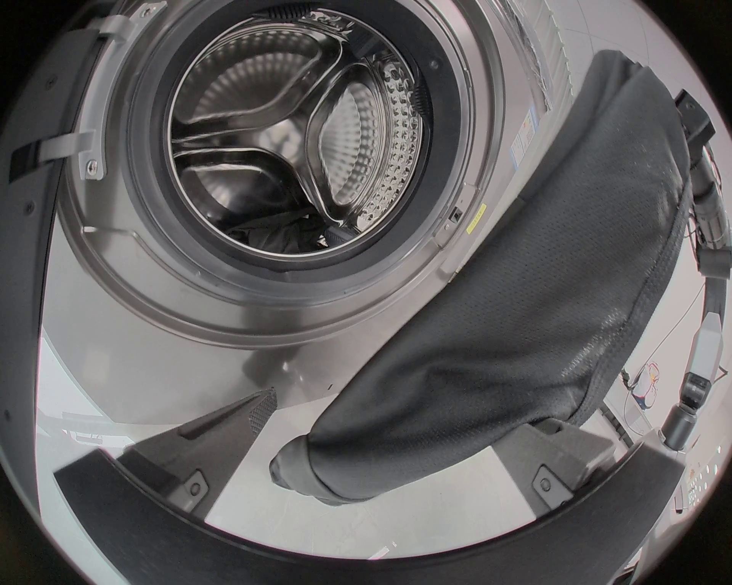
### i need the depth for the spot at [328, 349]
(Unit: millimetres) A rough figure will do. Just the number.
294

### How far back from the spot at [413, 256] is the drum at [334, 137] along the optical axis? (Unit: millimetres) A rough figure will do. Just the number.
82

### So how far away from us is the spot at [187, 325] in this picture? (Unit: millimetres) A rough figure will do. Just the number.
149

